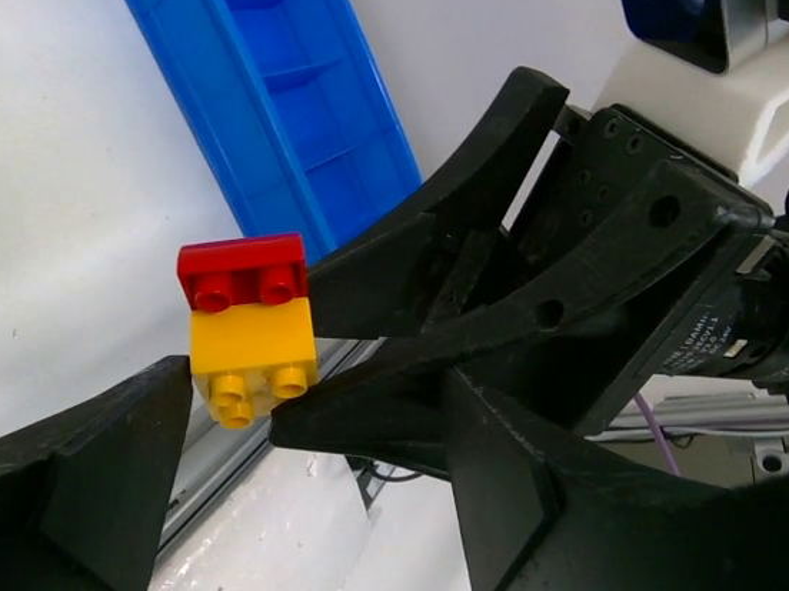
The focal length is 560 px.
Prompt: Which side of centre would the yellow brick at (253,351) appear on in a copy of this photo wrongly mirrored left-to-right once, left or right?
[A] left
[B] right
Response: B

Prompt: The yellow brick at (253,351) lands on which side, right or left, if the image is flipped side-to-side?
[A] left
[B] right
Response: B

